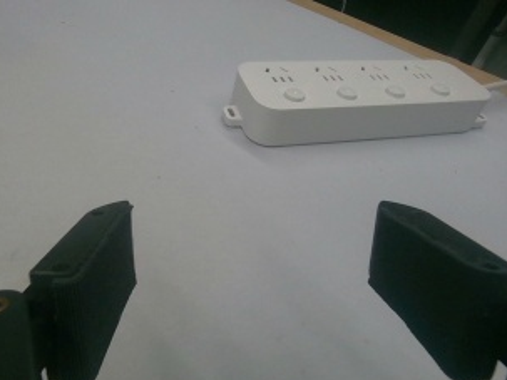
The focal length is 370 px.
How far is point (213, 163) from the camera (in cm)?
24.1
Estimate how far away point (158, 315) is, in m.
0.164
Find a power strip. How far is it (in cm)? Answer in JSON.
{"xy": [305, 102], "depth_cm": 24.5}
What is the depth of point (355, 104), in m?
0.252
